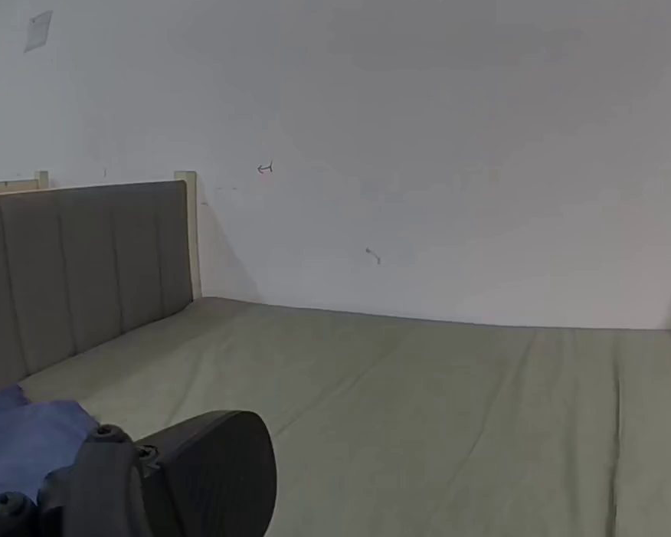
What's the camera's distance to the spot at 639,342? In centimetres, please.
86 centimetres.
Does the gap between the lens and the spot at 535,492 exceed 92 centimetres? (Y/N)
N.
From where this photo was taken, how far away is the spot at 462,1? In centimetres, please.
94 centimetres.
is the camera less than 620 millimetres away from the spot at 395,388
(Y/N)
N.
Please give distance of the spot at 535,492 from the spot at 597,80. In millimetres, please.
938 millimetres.
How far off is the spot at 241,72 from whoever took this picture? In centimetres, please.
121 centimetres.
